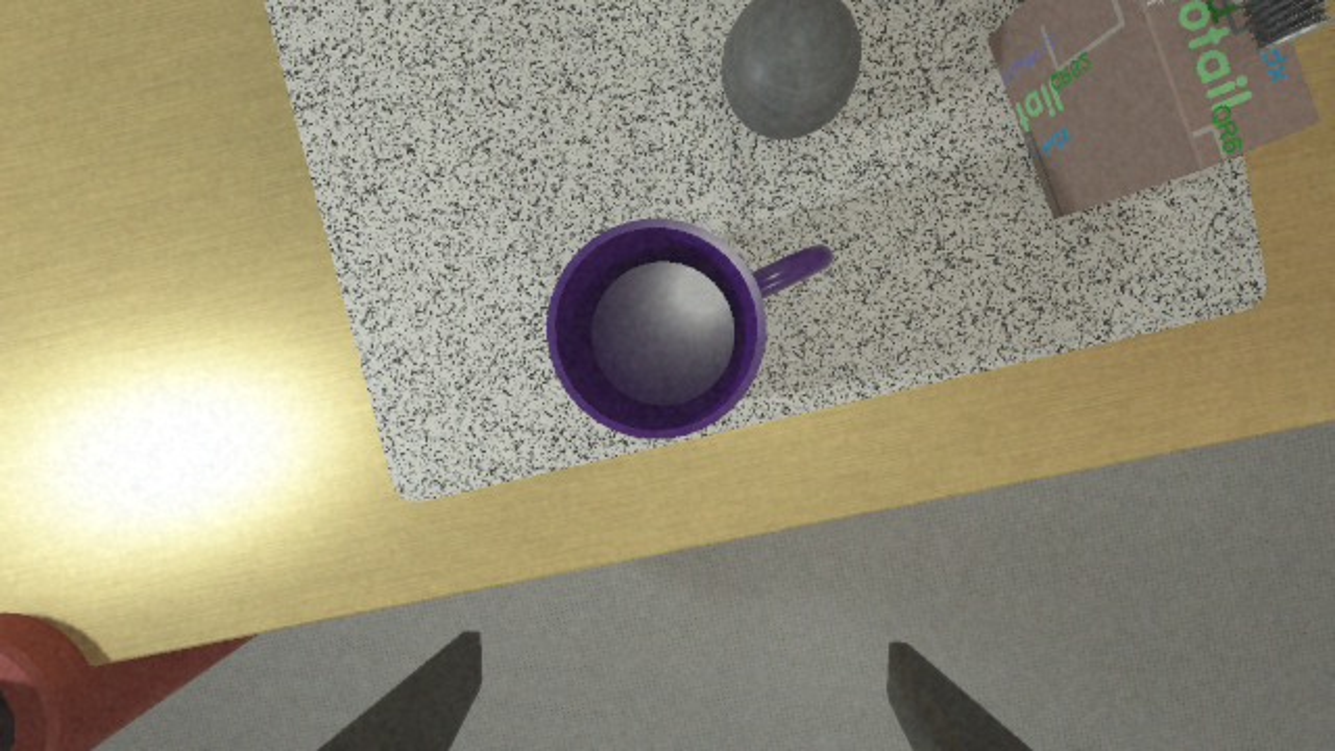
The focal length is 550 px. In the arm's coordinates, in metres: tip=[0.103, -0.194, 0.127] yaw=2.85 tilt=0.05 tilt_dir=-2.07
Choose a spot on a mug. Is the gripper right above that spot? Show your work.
Mug: pixel (664, 326)
Spot straight below the gripper: (680, 459)
Gap right in the picture: about -0.009 m
Gap up in the picture: about 0.064 m
Picture right, in the arm's axes = (cos(yaw), sin(yaw)) = (cos(2.85), sin(2.85)) = (-0.958, 0.287)
Picture up, in the arm's axes = (-sin(yaw), cos(yaw)) = (-0.287, -0.958)
Move = gap right * picture right + gap up * picture up = -0.009 * (-0.958, 0.287) + 0.064 * (-0.287, -0.958) = (-0.010, -0.064) m
New position = tip + move = (0.103, -0.194) + (-0.010, -0.064) = (0.093, -0.258) m
Length of the move = sqrt((-0.010)^2 + (-0.064)^2) = 0.065 m
Lined up (within 0.02 m)? 0.065 >= 0.02, so no
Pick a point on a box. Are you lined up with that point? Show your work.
Box: pixel (1142, 92)
Spot straight below the gripper: (680, 459)
Gap right in the picture: about 0.160 m
Gap up in the picture: about 0.146 m
Picture right, in the arm's axes = (cos(yaw), sin(yaw)) = (cos(2.85), sin(2.85)) = (-0.958, 0.287)
Picture up, in the arm's axes = (-sin(yaw), cos(yaw)) = (-0.287, -0.958)
Move = gap right * picture right + gap up * picture up = 0.160 * (-0.958, 0.287) + 0.146 * (-0.287, -0.958) = (-0.195, -0.094) m
New position = tip + move = (0.103, -0.194) + (-0.195, -0.094) = (-0.092, -0.288) m
Length of the move = sqrt((-0.195)^2 + (-0.094)^2) = 0.216 m
Lined up (within 0.02 m)? 0.216 >= 0.02, so no
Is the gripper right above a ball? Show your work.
Ball: pixel (791, 65)
Spot straight below the gripper: (680, 459)
Gap right in the picture: about 0.039 m
Gap up in the picture: about 0.160 m
Picture right, in the arm's axes = (cos(yaw), sin(yaw)) = (cos(2.85), sin(2.85)) = (-0.958, 0.287)
Picture up, in the arm's axes = (-sin(yaw), cos(yaw)) = (-0.287, -0.958)
Move = gap right * picture right + gap up * picture up = 0.039 * (-0.958, 0.287) + 0.160 * (-0.287, -0.958) = (-0.083, -0.142) m
New position = tip + move = (0.103, -0.194) + (-0.083, -0.142) = (0.020, -0.336) m
Length of the move = sqrt((-0.083)^2 + (-0.142)^2) = 0.164 m
Lined up (within 0.02 m)? 0.164 >= 0.02, so no
